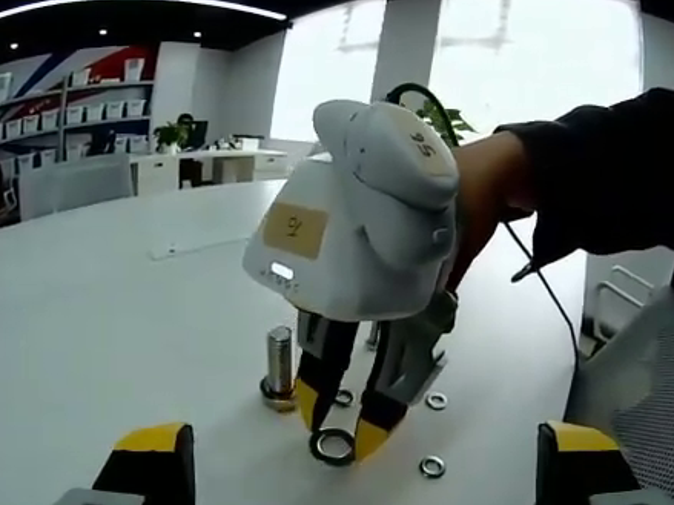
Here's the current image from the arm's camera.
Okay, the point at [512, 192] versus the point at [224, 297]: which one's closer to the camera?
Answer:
The point at [512, 192]
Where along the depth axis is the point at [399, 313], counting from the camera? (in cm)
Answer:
Roughly 11.0 cm
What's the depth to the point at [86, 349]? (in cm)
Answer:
Roughly 24.9 cm
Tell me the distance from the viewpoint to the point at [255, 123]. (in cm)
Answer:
Roughly 407.2 cm
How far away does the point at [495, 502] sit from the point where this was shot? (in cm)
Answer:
Roughly 15.4 cm
